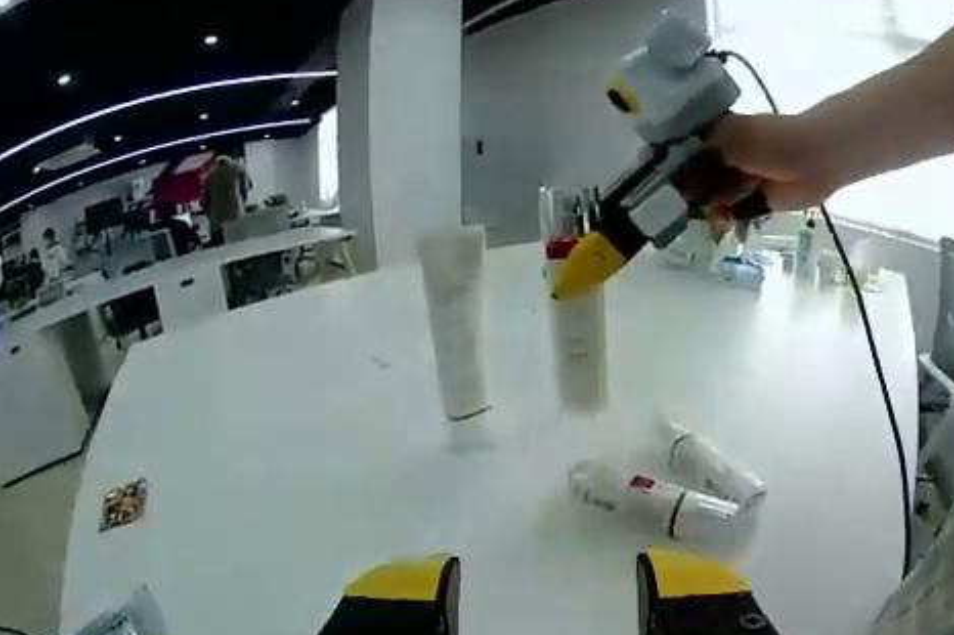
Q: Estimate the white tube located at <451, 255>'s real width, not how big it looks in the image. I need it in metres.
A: 0.040 metres.
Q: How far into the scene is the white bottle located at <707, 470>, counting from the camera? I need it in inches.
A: 11.7 inches.
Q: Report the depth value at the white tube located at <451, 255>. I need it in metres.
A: 0.309 metres.
